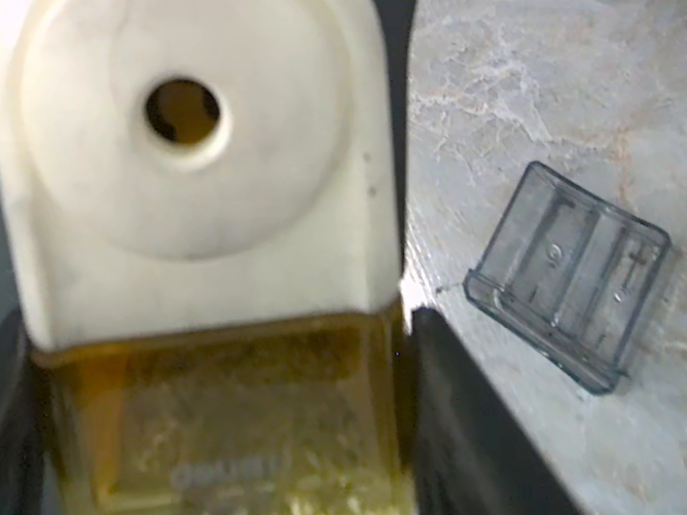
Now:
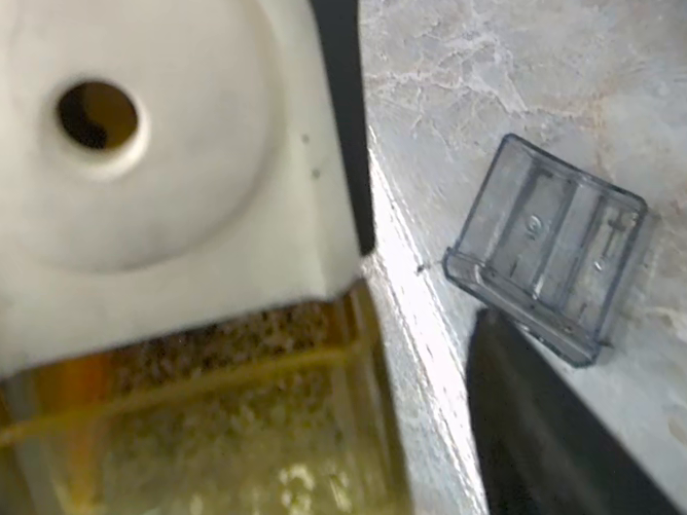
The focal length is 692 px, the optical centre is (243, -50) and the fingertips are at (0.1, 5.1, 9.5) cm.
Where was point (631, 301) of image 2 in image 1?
[650, 334]
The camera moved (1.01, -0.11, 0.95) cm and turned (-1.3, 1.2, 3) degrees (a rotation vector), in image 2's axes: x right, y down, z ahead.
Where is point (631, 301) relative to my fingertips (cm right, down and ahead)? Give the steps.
Same point in image 1: (650, 334)
Lens distortion: small, but non-square pixels can throw off triangulation
Depth ≈ 25.8 cm
Right of the camera ≈ 14.6 cm
Down from the camera ≈ 12.3 cm
Offset = (right, down, depth) - fingertips = (14.6, 12.3, 25.8) - (0.1, 5.1, 9.5) = (14.5, 7.2, 16.3) cm
Between the fingers? no
